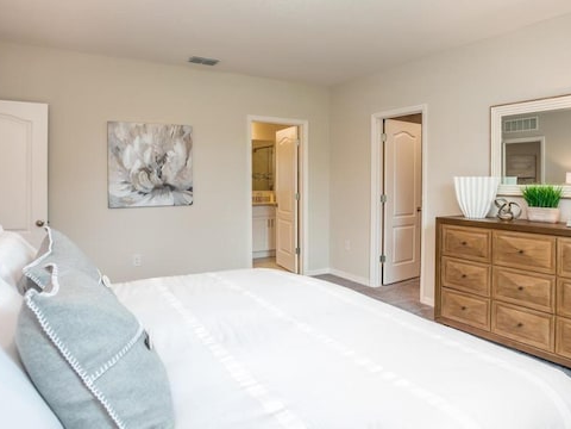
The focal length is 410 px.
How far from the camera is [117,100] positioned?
436cm

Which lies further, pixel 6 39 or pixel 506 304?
pixel 6 39

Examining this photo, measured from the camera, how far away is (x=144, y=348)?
1.02m

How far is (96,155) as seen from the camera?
14.1 feet

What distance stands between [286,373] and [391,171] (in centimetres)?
414

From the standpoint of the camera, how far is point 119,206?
4415 mm

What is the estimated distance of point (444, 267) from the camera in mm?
3465

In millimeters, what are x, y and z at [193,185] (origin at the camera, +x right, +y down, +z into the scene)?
(-1051, -334, 4758)

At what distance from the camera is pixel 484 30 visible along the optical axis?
11.0 ft

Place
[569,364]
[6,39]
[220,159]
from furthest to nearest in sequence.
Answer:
[220,159], [6,39], [569,364]

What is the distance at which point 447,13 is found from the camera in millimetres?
3054

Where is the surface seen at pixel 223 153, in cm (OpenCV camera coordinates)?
(-74, -73, 492)

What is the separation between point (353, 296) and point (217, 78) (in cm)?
369

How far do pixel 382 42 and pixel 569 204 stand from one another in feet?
6.88

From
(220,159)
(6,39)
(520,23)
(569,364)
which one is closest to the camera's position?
(569,364)

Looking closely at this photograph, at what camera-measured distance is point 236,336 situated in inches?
57.9

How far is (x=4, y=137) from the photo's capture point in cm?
381

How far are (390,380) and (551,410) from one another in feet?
1.45

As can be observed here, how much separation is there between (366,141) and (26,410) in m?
4.63

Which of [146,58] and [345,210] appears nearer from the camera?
[146,58]

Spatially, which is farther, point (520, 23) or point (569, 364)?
point (520, 23)

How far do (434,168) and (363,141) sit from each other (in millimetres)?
1187

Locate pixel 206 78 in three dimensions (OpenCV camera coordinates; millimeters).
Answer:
(-908, -1573, 4786)
